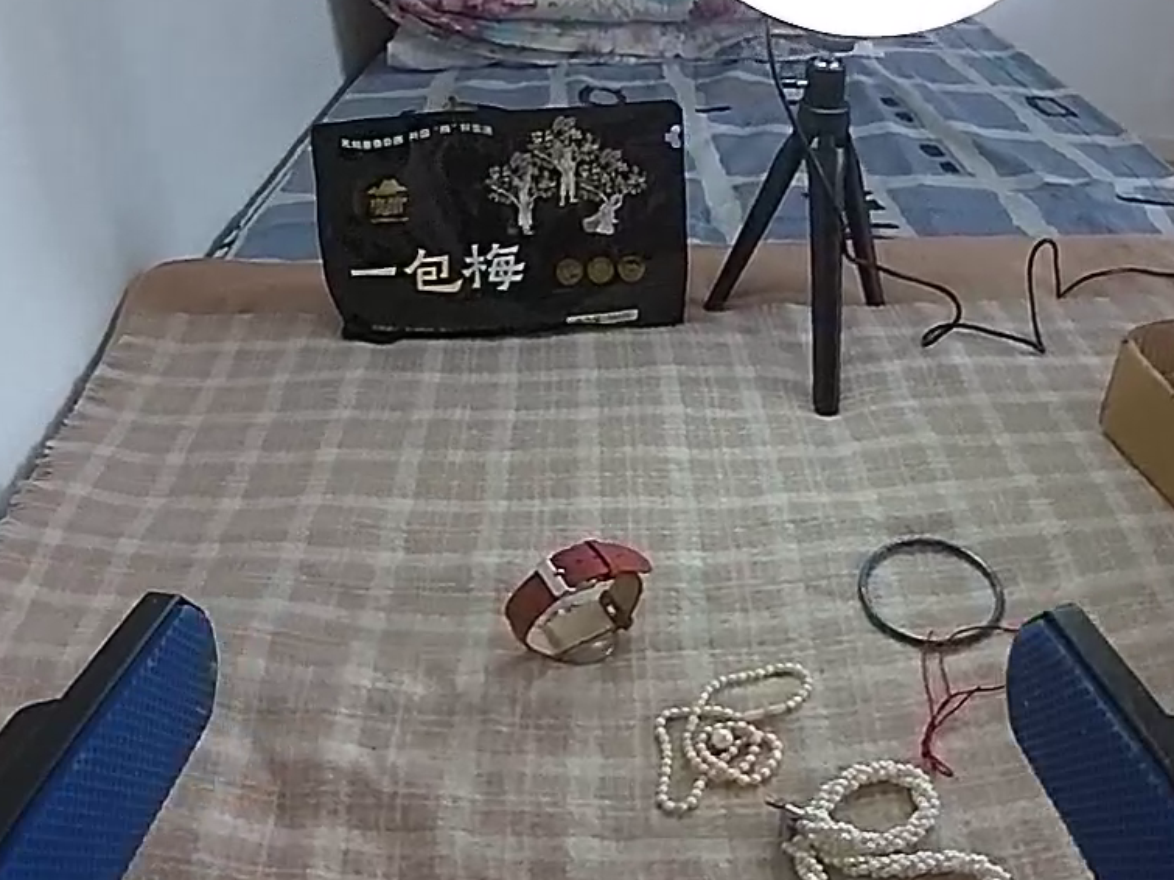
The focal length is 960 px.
which is tinier in reality, the black snack bag at pixel column 461, row 221 or the red-strapped wristwatch?

the red-strapped wristwatch

The red-strapped wristwatch is the target. Does the black snack bag at pixel column 461, row 221 need to go farther from the camera or closer to it to reach it? Answer with one word.

closer

Picture-wise, is the red-strapped wristwatch up or down from the black snack bag at pixel column 461, row 221?

down

